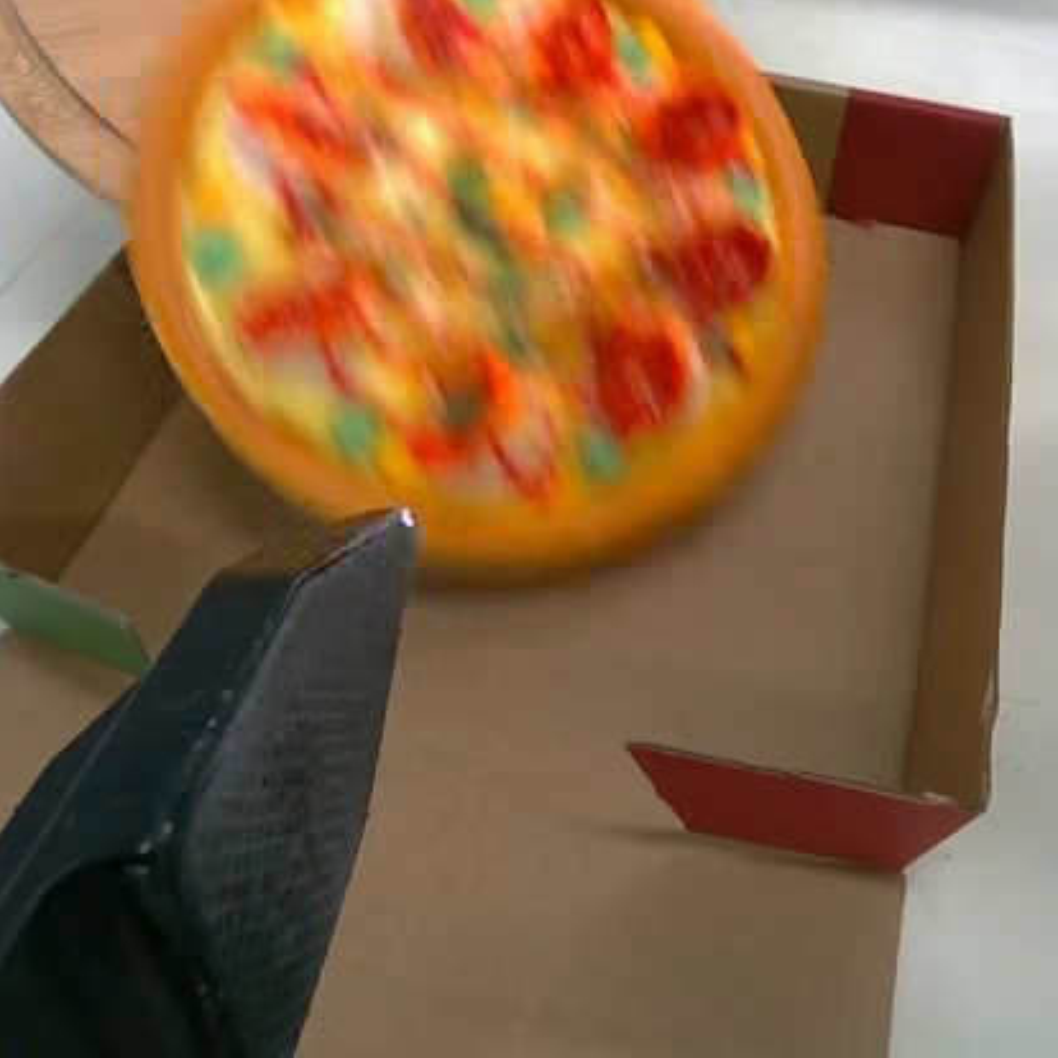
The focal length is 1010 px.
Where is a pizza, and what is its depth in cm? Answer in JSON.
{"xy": [499, 259], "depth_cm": 24.1}
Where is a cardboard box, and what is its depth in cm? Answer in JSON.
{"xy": [806, 637], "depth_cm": 23.8}
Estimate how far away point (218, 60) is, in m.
0.231
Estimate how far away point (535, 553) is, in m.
0.222
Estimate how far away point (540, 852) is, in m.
0.204
